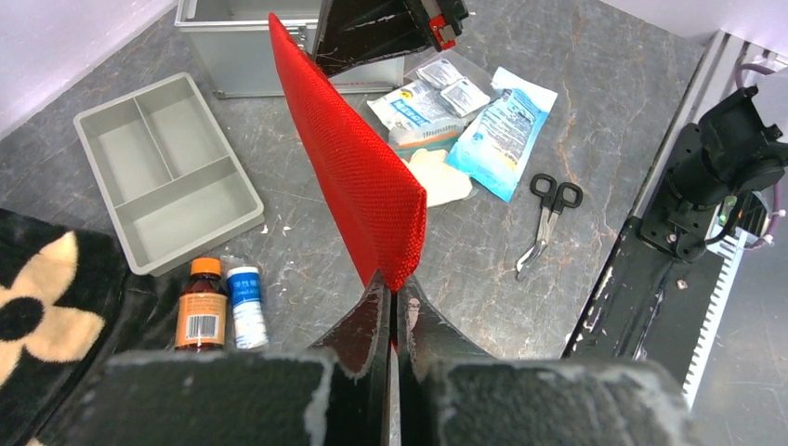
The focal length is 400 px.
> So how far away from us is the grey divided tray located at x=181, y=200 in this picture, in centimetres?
Looks like 47.1 centimetres.
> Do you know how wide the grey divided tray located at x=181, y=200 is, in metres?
Maybe 0.148 metres.
